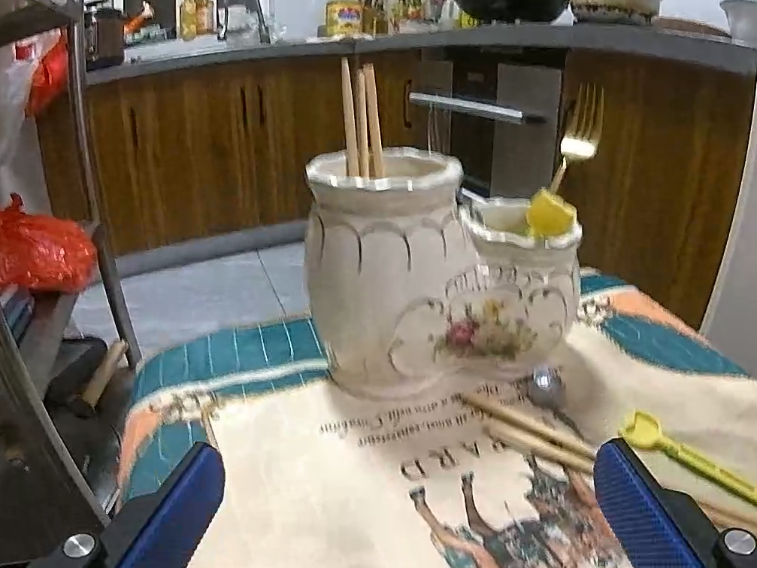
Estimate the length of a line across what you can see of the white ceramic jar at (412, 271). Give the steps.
Actual span ≈ 9.0 cm
Opposite edges: (307, 281), (472, 266)
Span in the image = √((472 - 307)² + (281 - 266)²) = 166 px
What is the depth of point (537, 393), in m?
0.276
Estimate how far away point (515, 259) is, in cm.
25.1
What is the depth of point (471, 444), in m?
0.245
